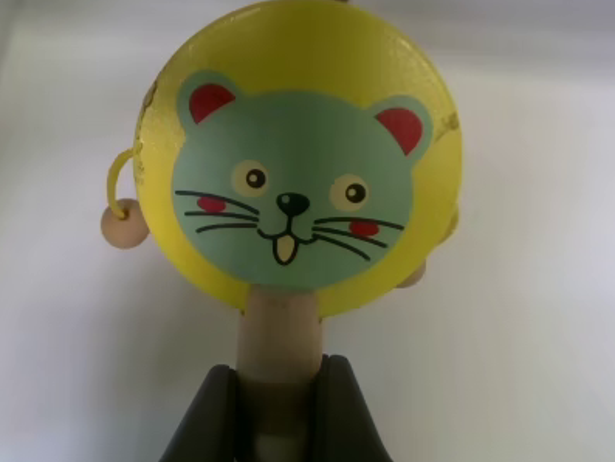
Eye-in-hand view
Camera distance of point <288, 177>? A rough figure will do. The camera is 84 mm from point <288, 177>.
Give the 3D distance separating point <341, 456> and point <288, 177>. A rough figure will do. About 42 mm.
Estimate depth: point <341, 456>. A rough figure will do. Close to 66 mm.
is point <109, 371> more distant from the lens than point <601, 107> No
